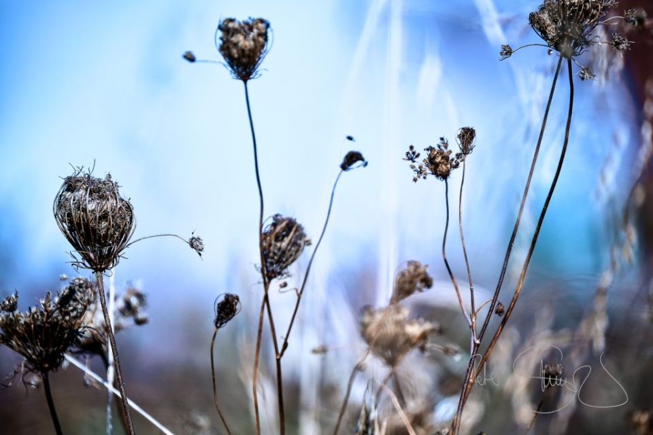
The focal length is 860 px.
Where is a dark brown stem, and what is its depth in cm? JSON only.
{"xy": [308, 267], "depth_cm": 39.4}
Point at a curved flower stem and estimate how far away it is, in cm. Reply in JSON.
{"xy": [538, 228], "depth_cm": 39.4}
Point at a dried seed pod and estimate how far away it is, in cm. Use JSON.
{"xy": [94, 219], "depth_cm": 39.6}
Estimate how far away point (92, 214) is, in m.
0.40
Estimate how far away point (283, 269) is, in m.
0.41
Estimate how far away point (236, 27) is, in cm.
39.2
